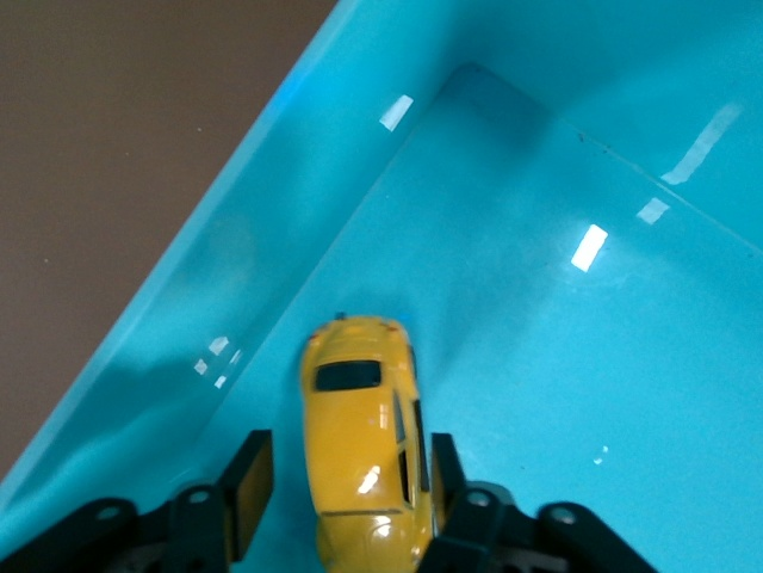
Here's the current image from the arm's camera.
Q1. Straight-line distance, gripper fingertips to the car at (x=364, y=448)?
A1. 0.5 centimeters

